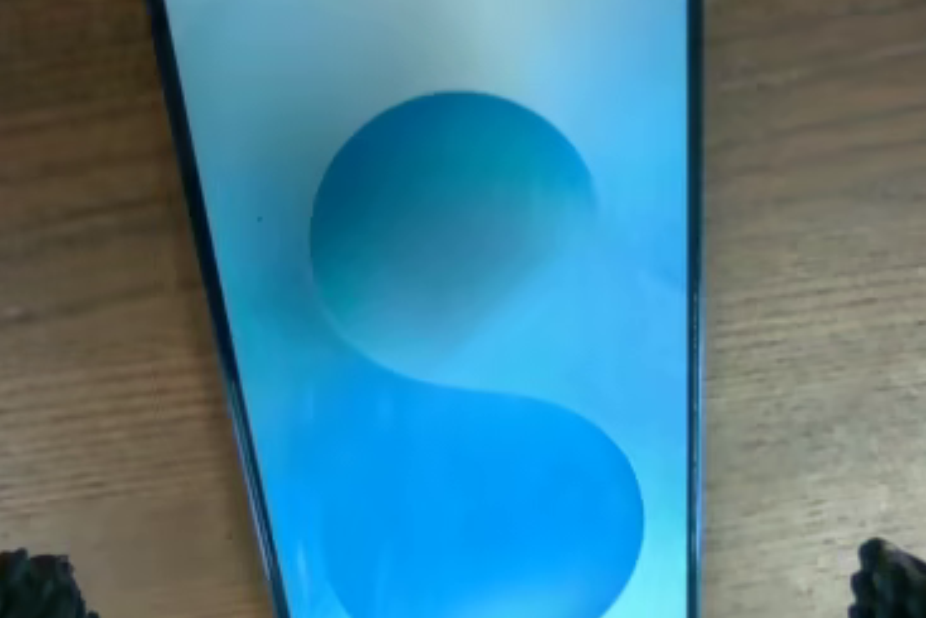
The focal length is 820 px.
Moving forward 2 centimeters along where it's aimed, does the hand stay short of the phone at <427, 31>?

yep

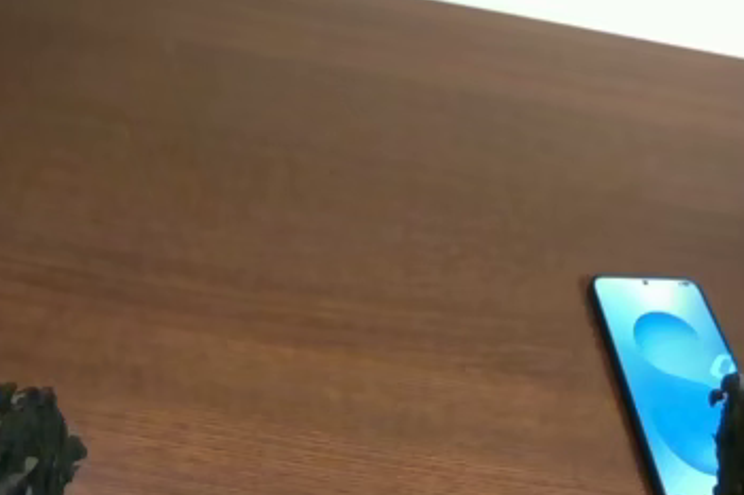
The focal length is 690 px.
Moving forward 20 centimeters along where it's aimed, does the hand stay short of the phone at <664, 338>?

yep

